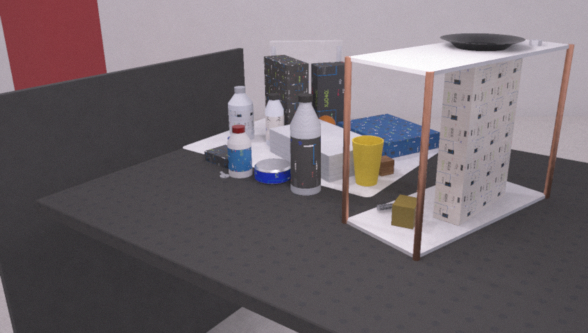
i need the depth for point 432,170 Around 128.8cm.
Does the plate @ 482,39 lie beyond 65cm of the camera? Yep.
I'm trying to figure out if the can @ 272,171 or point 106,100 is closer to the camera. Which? The can @ 272,171.
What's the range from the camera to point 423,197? Around 86.3cm.
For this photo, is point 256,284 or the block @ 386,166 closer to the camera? Point 256,284.
